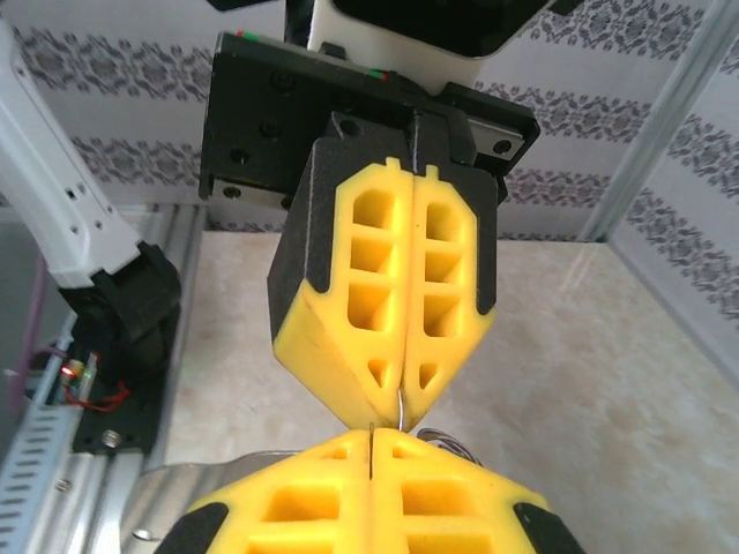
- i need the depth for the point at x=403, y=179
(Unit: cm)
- around 11.2 cm
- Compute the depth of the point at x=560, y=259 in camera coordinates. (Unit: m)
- around 0.776 m
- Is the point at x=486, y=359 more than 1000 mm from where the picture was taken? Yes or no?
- no
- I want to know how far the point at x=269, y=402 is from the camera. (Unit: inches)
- around 18.8 in
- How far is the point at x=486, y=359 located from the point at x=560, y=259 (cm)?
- around 30.3 cm
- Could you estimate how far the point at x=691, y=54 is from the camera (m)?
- around 0.679 m
